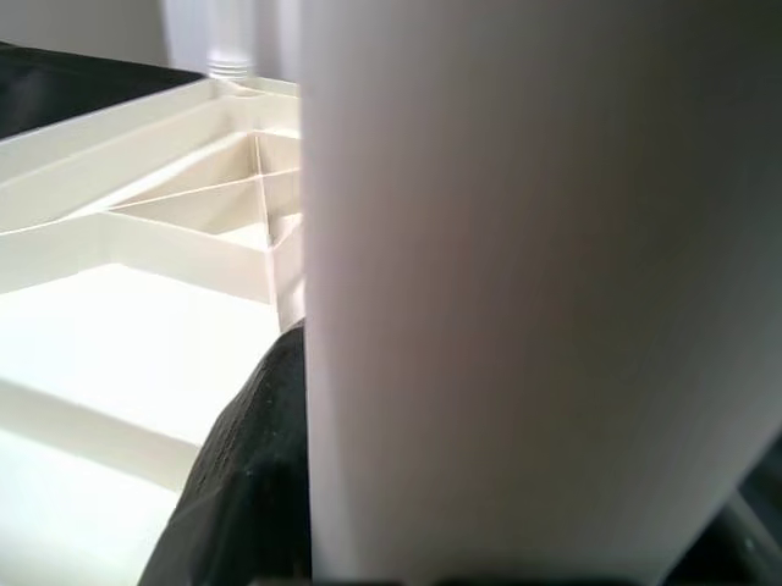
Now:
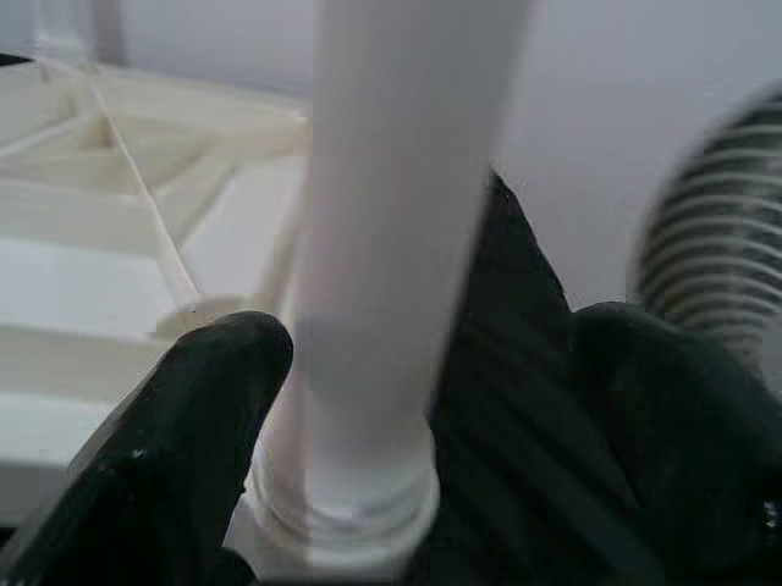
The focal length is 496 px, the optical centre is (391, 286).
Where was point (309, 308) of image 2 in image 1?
moved
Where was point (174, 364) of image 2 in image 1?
on the gripper
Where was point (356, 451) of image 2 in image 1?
out of view
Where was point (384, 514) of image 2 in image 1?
out of view
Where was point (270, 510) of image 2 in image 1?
out of view
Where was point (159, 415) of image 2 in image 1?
on the gripper
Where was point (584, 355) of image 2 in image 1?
on the gripper
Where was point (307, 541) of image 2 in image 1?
out of view
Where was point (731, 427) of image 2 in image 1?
on the gripper
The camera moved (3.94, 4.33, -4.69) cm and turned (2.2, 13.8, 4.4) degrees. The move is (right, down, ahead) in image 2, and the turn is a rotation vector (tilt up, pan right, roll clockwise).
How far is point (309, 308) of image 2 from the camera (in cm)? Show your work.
Same point in image 1: it moved, so can't triangulate
Estimated depth ≈ 9.5 cm
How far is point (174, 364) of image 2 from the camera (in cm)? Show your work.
Same point in image 1: it moves with the camera, so can't triangulate
Estimated depth ≈ 6.9 cm
